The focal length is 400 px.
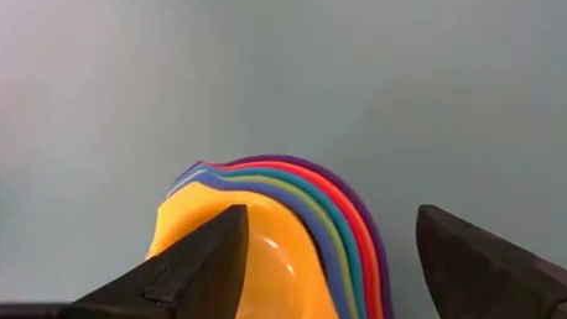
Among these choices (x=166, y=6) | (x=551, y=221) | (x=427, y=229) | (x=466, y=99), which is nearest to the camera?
(x=427, y=229)

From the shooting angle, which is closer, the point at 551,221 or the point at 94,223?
the point at 551,221

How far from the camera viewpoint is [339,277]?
10.3cm

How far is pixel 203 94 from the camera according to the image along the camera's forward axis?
0.231 meters

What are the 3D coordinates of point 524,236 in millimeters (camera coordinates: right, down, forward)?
(93, 30, 152)

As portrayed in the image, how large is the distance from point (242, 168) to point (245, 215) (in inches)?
1.15

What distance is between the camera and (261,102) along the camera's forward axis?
0.709 feet

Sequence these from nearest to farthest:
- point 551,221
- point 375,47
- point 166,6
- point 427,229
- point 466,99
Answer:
point 427,229 < point 551,221 < point 466,99 < point 375,47 < point 166,6

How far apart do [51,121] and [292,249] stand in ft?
0.733

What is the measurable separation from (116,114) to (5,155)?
85 mm

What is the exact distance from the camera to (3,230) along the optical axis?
24.1cm

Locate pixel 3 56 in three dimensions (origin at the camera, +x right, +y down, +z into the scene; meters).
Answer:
(-0.214, -0.079, 0.309)

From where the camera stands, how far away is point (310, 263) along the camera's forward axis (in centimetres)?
10.5

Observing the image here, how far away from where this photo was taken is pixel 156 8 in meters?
0.273

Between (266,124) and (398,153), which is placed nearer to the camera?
(398,153)

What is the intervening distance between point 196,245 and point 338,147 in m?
0.122

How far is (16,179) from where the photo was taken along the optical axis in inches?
9.98

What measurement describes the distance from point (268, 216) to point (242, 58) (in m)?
0.141

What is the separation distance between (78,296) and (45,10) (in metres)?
0.230

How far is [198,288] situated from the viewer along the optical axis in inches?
2.71

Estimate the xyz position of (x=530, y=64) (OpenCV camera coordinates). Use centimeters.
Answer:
(11.2, -4.3, 17.6)

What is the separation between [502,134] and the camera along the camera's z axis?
16.9 centimetres
